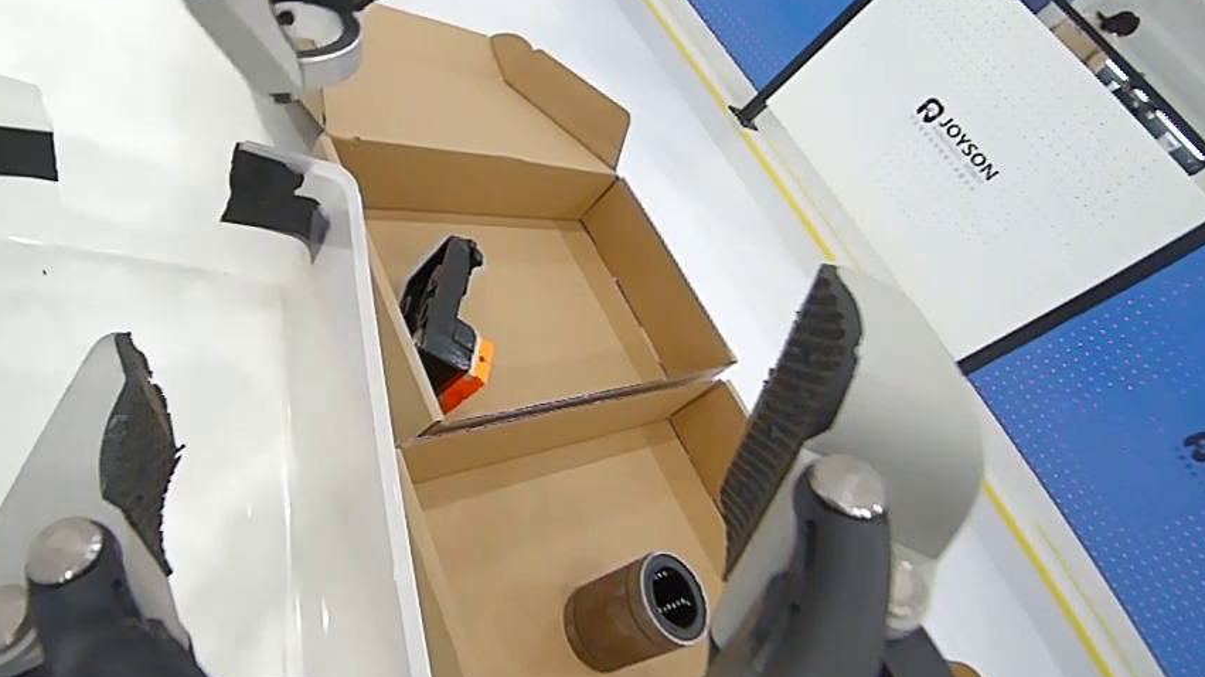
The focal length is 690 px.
The real-world width of the cylinder is close to 5.0 cm.
From where the picture was taken, the cylinder is about 36.5 cm away.
The overall length of the cylinder works out to 8.3 cm.
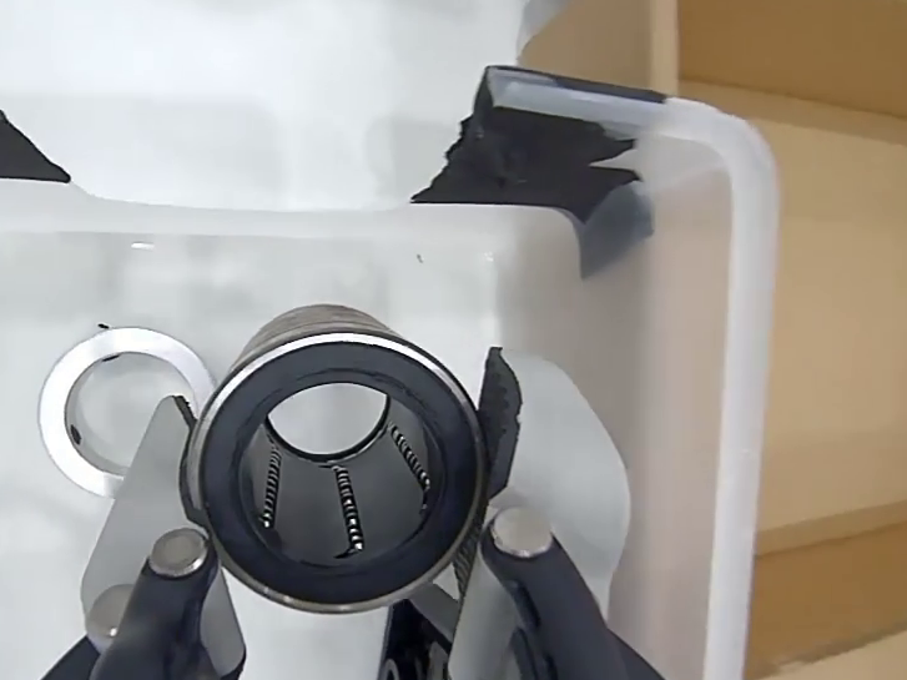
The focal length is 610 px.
The real-world width of the linear bearing is close to 5.2 cm.
From where the picture was taken, the linear bearing is about 10.8 cm away.
